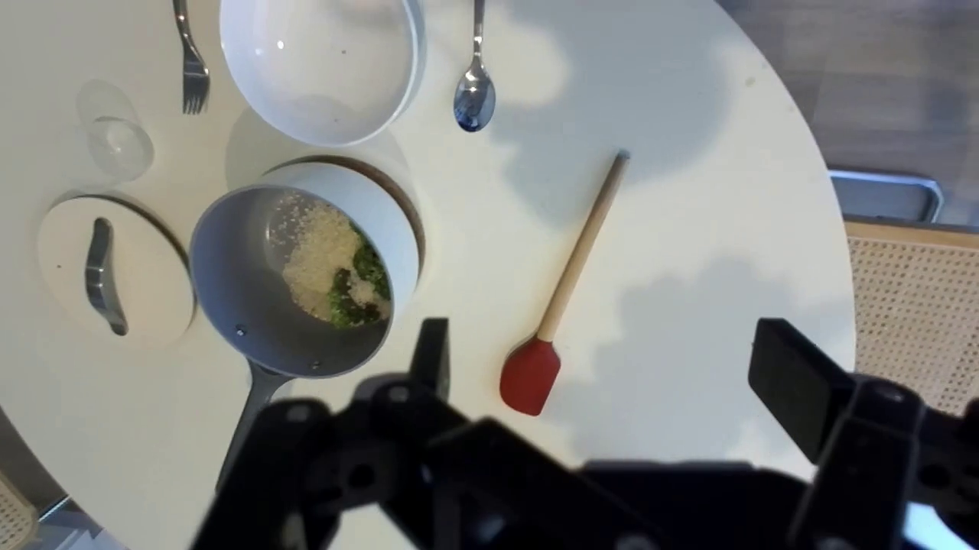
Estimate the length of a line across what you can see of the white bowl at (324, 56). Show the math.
Actual span ≈ 17.6 cm
Opposite edges: (231, 73), (421, 73)
Span in the image = 421 - 231 = 190 px
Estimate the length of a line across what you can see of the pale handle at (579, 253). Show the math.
Actual span ≈ 22.1 cm
Opposite edges: (542, 340), (624, 151)
Span in the image = sqrt((624 - 542)^2 + (340 - 151)^2) = 206 px
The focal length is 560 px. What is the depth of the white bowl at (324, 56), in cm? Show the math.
Depth = focal length * actual span / span in the image = 560 * 17.6 / 190 = 51.9 cm
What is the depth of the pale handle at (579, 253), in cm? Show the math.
Depth = focal length * actual span / span in the image = 560 * 22.1 / 206 = 60.1 cm
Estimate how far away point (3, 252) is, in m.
0.696
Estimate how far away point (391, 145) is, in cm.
56.6
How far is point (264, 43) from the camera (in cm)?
52.1
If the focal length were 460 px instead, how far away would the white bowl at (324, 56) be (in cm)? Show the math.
Depth = focal length * actual span / span in the image = 460 * 17.6 / 190 = 42.6 cm
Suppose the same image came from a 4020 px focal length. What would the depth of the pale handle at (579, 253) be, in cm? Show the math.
Depth = focal length * actual span / span in the image = 4020 * 22.1 / 206 = 431.3 cm
